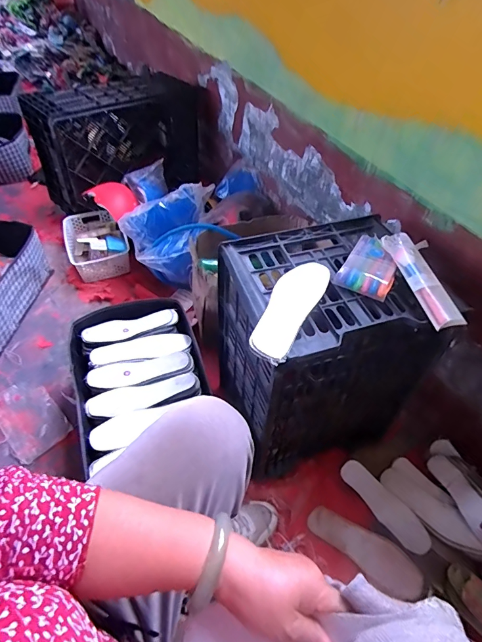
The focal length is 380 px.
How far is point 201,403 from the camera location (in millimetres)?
476

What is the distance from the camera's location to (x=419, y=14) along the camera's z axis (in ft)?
3.726

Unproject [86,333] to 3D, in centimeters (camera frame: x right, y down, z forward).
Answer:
(-38.9, 3.2, 96.3)

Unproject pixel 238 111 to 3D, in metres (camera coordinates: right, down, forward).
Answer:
(-0.010, -0.740, 1.351)

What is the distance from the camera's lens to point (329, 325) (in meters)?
0.579

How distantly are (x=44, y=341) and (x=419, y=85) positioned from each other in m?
1.451

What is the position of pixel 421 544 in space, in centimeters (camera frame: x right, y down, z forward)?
(36.5, 45.2, 77.3)

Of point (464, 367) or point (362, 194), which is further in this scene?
point (362, 194)

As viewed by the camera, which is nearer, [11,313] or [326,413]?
[326,413]

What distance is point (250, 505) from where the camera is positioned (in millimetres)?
804

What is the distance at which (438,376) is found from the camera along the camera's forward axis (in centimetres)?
86.9

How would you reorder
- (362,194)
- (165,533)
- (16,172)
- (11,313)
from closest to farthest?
(165,533), (362,194), (11,313), (16,172)

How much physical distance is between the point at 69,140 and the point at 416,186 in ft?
3.711

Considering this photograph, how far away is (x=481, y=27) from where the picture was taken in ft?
3.702

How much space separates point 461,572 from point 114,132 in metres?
1.629

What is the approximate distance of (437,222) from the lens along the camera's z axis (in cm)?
75.5

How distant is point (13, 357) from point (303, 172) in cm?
98.3

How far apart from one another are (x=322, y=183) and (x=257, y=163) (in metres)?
0.380

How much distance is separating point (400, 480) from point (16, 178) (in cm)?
188.4

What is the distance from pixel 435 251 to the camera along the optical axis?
774mm

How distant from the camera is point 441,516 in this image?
0.806 meters

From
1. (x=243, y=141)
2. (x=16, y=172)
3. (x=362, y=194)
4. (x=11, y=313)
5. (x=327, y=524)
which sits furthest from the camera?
(x=16, y=172)

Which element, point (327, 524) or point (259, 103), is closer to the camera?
point (327, 524)
